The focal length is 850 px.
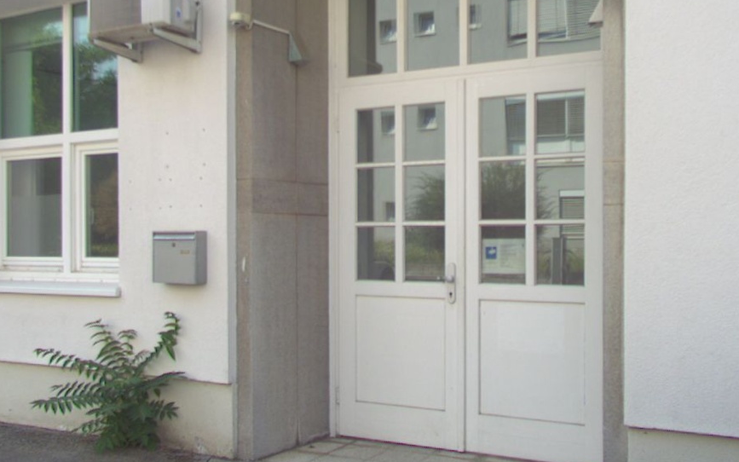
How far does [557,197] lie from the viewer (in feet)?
30.0

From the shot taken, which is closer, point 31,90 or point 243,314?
point 243,314

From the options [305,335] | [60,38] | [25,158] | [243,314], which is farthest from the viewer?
[25,158]

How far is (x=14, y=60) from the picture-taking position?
7.03 metres

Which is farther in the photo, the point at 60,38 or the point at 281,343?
the point at 60,38

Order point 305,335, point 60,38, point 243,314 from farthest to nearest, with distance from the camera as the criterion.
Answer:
point 60,38 → point 305,335 → point 243,314

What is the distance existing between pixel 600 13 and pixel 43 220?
4.38 m

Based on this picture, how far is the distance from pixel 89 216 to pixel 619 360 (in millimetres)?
3885

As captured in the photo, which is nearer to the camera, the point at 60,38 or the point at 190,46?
the point at 190,46

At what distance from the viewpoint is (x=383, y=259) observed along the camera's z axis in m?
7.01

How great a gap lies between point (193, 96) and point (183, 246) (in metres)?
0.91

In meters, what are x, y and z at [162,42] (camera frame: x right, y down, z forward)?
(-1.33, -1.18, 5.44)

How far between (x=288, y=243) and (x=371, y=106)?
3.61ft

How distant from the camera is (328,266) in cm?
577

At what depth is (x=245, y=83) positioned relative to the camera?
519 centimetres

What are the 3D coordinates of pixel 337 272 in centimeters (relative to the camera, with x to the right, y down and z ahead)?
(-22, 27, 582)

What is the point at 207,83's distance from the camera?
207 inches

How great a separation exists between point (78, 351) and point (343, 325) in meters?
1.83

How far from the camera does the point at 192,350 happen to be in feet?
17.4

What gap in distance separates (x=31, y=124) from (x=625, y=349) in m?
5.00

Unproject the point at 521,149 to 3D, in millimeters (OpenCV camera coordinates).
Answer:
(915, -476, 5178)

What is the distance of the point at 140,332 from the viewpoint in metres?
5.53

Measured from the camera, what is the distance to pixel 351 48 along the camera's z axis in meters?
5.81
